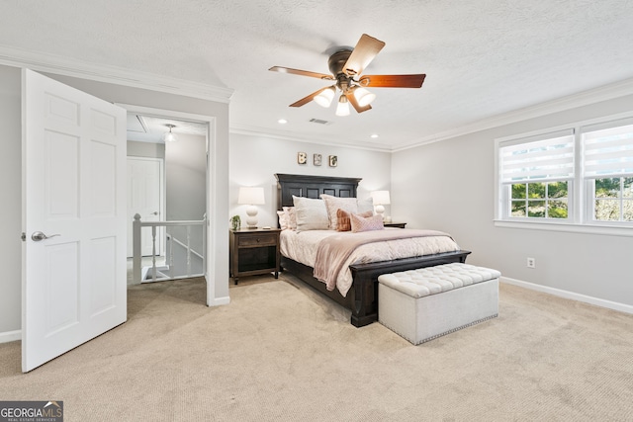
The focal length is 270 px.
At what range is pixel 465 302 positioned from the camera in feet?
8.28

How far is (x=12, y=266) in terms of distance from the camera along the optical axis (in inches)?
92.0

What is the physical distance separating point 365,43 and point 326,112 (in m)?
2.16

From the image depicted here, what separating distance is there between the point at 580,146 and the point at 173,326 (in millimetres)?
4937

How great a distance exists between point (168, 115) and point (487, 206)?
451 cm

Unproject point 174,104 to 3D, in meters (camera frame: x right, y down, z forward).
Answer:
(-1.51, -1.14, 2.91)

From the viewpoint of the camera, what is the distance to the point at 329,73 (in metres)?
2.71

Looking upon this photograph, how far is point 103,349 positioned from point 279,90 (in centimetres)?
295

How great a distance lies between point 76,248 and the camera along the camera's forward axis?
7.24 feet

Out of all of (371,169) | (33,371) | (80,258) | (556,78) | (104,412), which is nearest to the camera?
(104,412)

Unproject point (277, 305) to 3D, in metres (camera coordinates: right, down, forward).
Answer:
(-0.44, 1.08, 3.11)

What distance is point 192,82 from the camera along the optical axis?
290cm

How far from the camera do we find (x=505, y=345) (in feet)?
7.33

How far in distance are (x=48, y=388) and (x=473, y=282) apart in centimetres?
327

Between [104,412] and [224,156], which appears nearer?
[104,412]

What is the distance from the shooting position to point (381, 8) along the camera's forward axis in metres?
1.80

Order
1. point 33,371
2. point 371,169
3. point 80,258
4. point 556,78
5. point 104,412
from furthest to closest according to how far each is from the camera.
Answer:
point 371,169 > point 556,78 > point 80,258 > point 33,371 > point 104,412

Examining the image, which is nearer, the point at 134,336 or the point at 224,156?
the point at 134,336

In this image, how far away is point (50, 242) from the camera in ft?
6.60

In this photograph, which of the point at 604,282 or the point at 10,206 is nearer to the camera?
the point at 10,206

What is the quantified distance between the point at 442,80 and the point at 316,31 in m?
1.56

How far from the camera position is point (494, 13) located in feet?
6.08

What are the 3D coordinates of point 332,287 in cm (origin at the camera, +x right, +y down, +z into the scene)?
(17, 78, 281)
